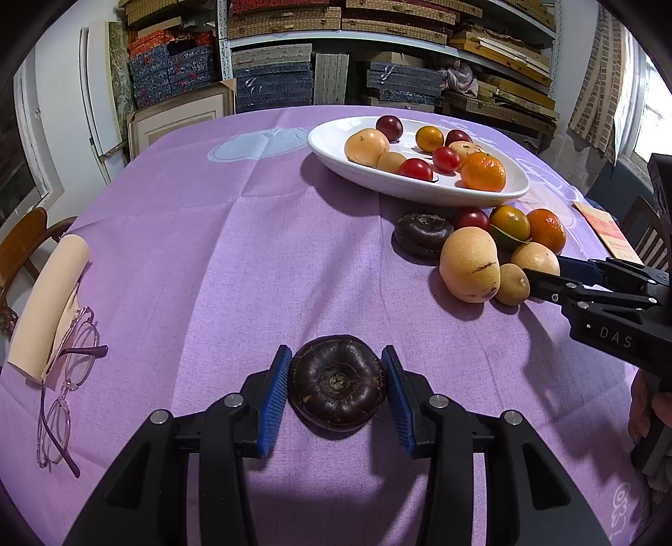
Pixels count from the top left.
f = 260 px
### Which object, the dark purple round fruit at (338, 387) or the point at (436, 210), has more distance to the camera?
The point at (436, 210).

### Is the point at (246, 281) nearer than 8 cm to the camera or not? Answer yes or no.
No.

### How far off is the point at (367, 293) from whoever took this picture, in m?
About 0.157 m.

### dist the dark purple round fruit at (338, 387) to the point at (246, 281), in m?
About 0.097 m.

